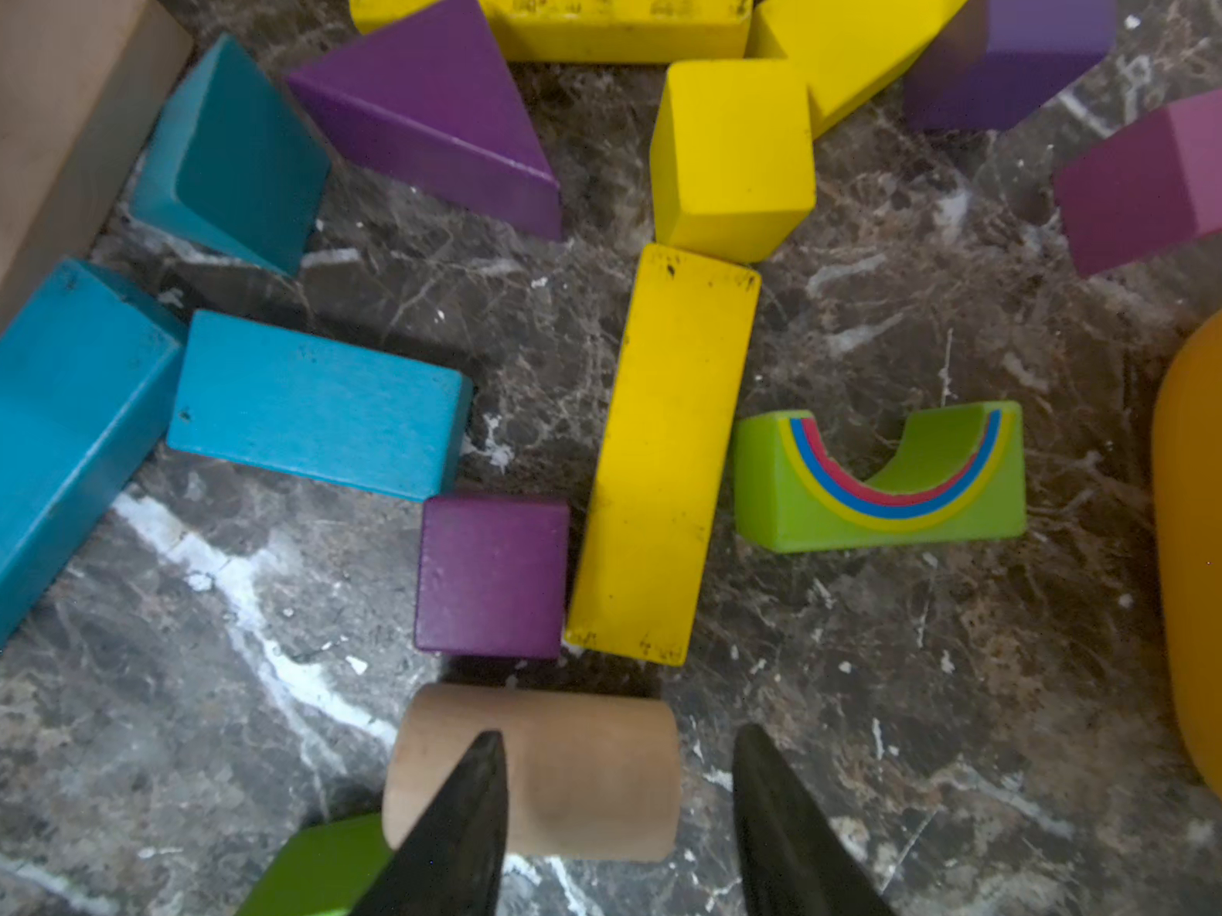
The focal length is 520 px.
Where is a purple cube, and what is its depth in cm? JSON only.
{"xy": [495, 543], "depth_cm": 10.5}
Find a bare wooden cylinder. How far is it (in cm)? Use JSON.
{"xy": [593, 748], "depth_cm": 11.2}
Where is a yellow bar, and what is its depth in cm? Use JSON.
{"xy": [691, 317], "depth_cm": 12.3}
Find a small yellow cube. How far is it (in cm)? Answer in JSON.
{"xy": [732, 137], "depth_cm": 10.9}
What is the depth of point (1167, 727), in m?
0.151
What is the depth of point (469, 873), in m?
0.074
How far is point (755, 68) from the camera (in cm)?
10.9
